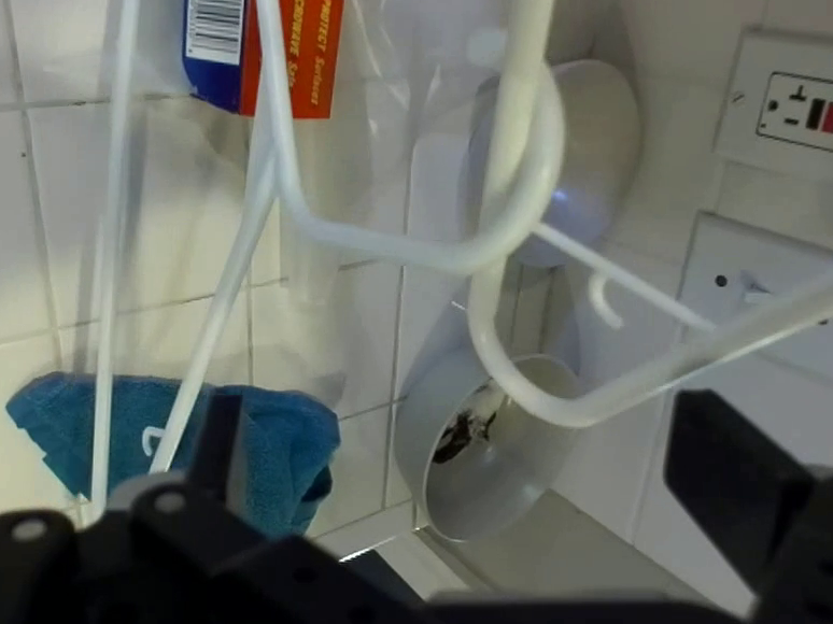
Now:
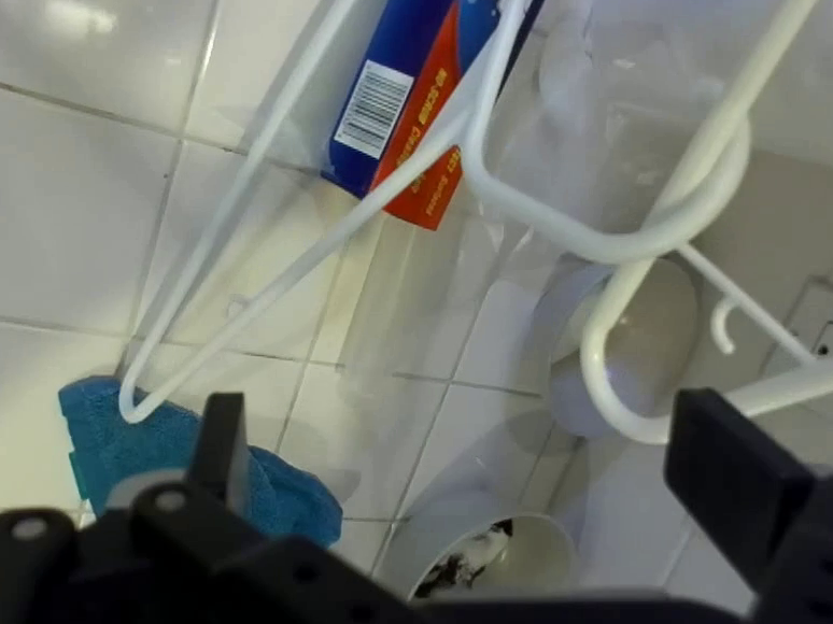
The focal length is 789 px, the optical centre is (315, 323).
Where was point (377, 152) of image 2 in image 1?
[235, 57]
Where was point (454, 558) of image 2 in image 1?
[463, 416]
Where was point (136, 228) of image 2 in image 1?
[15, 219]
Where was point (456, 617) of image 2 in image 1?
on the gripper
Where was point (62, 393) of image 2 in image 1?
[10, 406]
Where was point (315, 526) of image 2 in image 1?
[312, 440]
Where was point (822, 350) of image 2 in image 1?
[772, 105]
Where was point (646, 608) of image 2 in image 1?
on the gripper
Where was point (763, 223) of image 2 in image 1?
out of view
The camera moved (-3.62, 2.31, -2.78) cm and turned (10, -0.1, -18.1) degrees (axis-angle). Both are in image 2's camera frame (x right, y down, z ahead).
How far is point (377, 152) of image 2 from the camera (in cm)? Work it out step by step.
Same point in image 1: (235, 57)
Lens distortion: small
With the camera's turn undone = (235, 57) rotated by (-10, 0.1, 18.1) degrees = (302, 190)
Shift in x = 302 - 377 = -75 px
Pixels from centre = 302 - 315 = -13 px
Depth = (focal length * move right - pixels from centre * move ahead) / shift = (789 * (-3.62) - (-13) * (-2.78)) / (-75) = (-2856.18 - 36.14) / (-75) = -2892.32 / (-75) = 38.6 cm
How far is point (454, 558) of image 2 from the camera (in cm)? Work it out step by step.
Same point in image 1: (463, 416)
Lens distortion: small
With the camera's turn undone = (463, 416) rotated by (-10, 0.1, 18.1) degrees = (411, 602)
Shift in y = 602 - 558 = 44 px
Pixels from centre = 602 - 323 = 279 px
Depth = (focal length * move down - pixels from centre * move ahead) / shift = (789 * 2.31 - 279 * (-2.78)) / 44 = (1822.59 - (-775.62)) / 44 = 2598.21 / 44 = 59.1 cm
